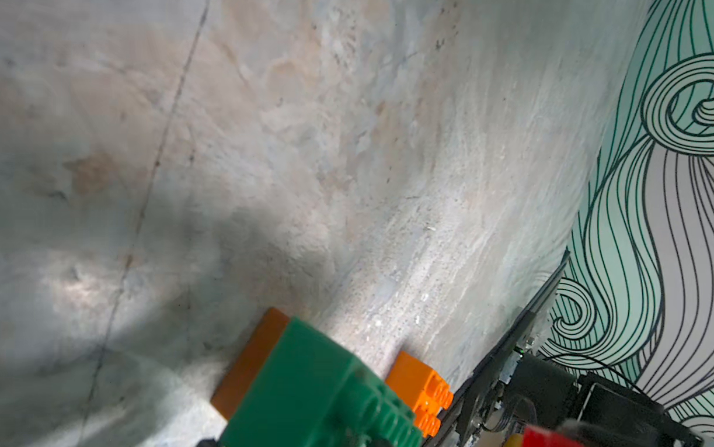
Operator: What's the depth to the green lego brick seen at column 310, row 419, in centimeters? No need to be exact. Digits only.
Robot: 9
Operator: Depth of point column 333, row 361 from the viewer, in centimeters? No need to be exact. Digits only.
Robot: 10
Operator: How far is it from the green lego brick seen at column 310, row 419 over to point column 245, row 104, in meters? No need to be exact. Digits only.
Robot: 0.07
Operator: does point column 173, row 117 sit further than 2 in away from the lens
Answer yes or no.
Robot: Yes.
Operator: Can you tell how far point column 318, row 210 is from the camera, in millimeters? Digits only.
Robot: 122
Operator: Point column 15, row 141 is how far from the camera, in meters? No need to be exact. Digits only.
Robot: 0.05
